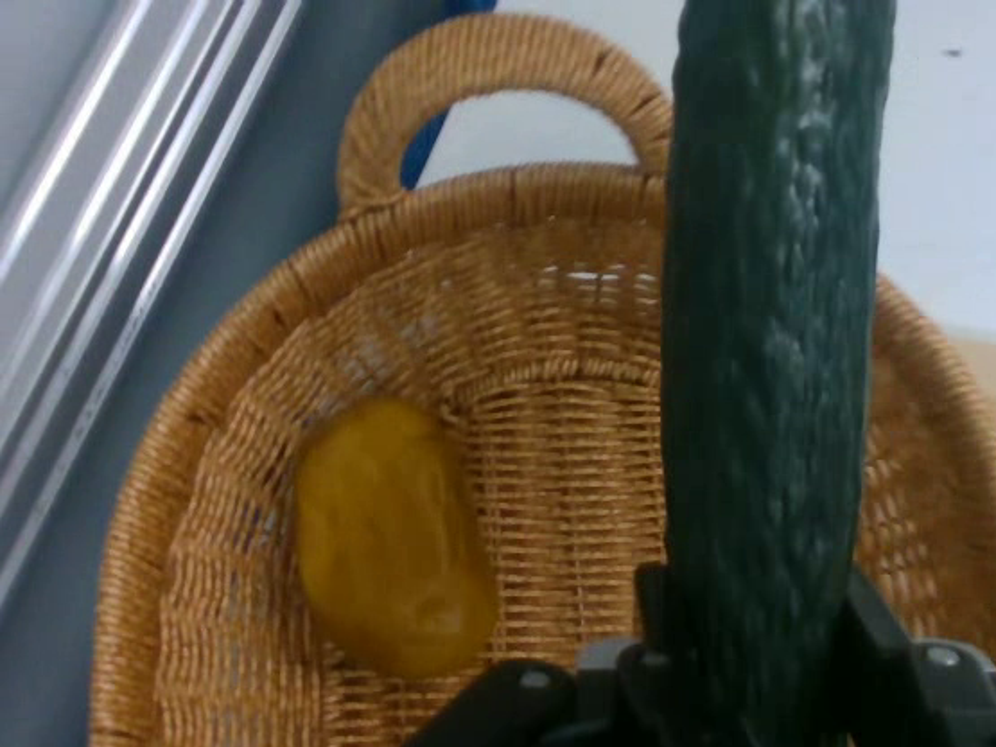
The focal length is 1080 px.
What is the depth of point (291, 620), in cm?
36.4
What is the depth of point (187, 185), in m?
0.540
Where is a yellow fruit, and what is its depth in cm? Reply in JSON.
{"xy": [397, 575], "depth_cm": 32.8}
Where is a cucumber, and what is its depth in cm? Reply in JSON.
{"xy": [779, 79], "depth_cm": 13.9}
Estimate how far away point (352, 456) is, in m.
0.339
